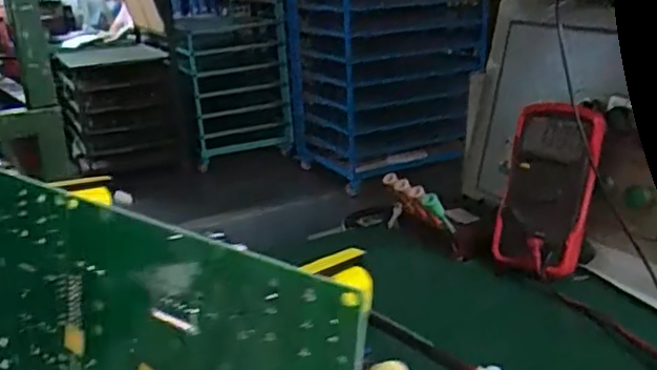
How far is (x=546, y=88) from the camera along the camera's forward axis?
0.910 meters

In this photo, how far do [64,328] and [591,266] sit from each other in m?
0.654

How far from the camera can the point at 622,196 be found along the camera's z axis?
0.724 metres

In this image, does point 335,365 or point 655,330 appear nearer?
point 335,365

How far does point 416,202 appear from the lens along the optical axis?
0.799m

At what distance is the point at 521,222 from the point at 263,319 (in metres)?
0.621

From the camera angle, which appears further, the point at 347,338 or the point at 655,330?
the point at 655,330

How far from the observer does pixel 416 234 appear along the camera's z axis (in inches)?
34.63

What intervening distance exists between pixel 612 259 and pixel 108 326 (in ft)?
2.129

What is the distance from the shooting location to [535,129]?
29.55 inches

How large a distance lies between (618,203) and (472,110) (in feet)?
0.940

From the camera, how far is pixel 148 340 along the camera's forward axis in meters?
0.209

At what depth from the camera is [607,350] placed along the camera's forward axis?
595 mm

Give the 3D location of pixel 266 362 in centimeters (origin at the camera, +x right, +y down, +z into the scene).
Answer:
(-1.7, 4.9, 17.9)

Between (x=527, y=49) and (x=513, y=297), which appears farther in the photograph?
(x=527, y=49)

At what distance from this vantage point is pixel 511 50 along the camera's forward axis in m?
0.919

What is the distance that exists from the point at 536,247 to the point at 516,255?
1.53 inches

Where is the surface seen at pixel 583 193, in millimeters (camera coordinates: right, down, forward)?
(278, 10, 703)

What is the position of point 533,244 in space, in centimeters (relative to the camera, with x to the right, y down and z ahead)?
(23.0, 6.6, 72.1)

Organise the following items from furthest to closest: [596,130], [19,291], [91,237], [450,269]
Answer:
[450,269], [596,130], [19,291], [91,237]

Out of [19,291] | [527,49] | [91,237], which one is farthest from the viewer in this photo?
[527,49]

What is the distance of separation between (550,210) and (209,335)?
0.613 metres

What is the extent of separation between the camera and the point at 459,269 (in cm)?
79.6
